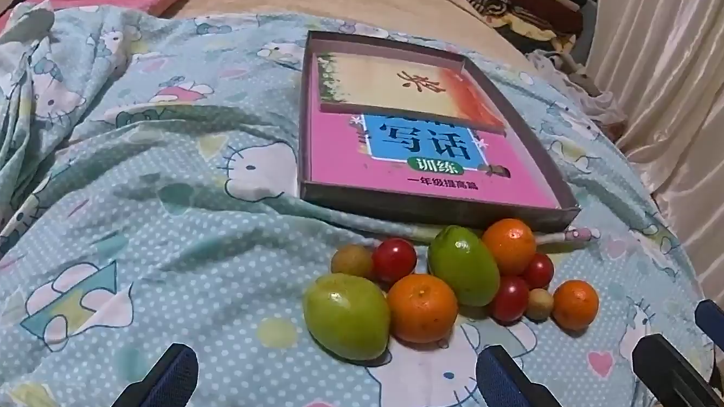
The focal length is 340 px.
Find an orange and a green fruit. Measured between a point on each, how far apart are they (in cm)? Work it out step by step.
Orange: pixel (423, 307), depth ≈ 17.2 cm
Green fruit: pixel (460, 258), depth ≈ 18.8 cm
Difference in the image plane ≈ 3.6 cm
Depth difference = 18.8 - 17.2 = 1.6 cm
Total distance = √(difference in the image plane² + depth difference²) = √(3.6² + 1.6²) = 3.9 cm
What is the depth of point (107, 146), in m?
0.21
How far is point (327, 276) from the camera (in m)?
0.17
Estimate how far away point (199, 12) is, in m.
0.47
